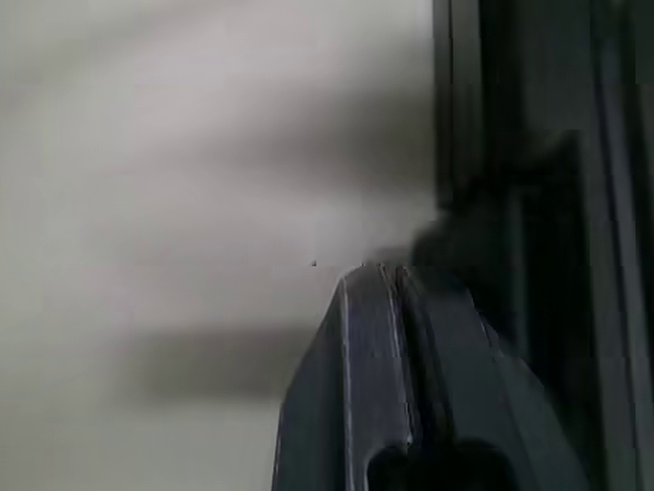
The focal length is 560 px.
<question>I'd like to know which is nearer the camera: the surface at [381, 281] or the surface at [224, 380].</question>
<answer>The surface at [381, 281]</answer>
<question>Give me the range from the camera to the surface at [231, 0].</question>
<answer>13.2 cm</answer>
<question>How far off is the surface at [260, 318] from whoever took this picture?</question>
<answer>11.4 cm</answer>
<question>How far does the surface at [488, 264] lie from the point of view of this shot?</question>
<answer>8.6 cm</answer>
<question>What's the depth of the surface at [396, 123] in this frame?</question>
<answer>12.8 cm</answer>
<question>Estimate the distance from the camera to the surface at [17, 104].</question>
<answer>12.1 cm</answer>
